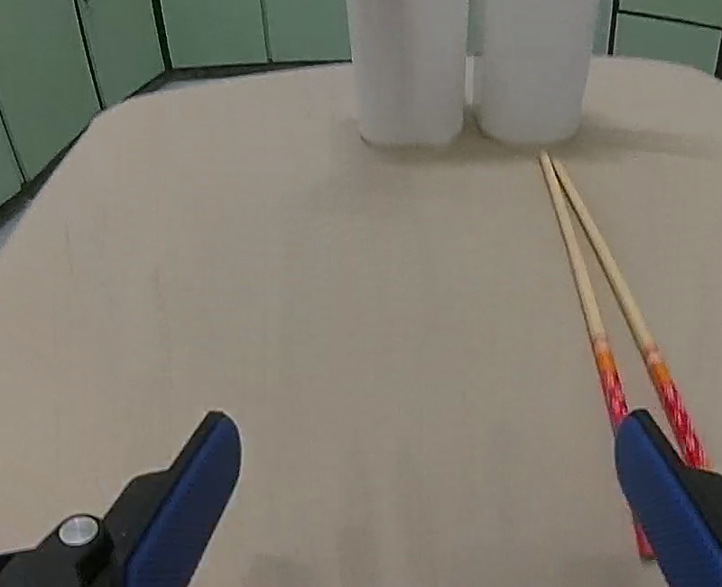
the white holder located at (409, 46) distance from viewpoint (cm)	28.5
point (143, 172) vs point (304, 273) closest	point (304, 273)
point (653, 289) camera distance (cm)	21.3
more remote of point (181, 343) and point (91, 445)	point (181, 343)
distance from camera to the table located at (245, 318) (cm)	22.6
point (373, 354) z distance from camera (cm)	20.5
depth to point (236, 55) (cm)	193.5
